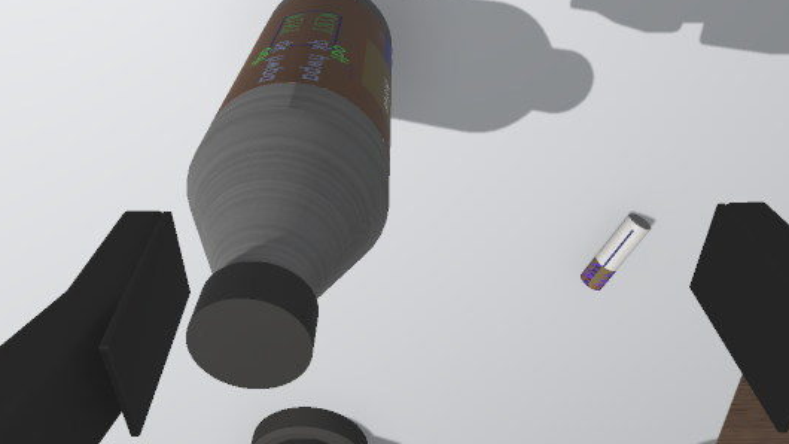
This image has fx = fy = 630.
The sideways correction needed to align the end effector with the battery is 12.9 centimeters right.
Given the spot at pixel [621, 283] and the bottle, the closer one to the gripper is the bottle.
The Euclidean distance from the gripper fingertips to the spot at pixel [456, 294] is 30.3 centimeters.
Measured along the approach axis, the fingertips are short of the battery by 19.8 centimeters.
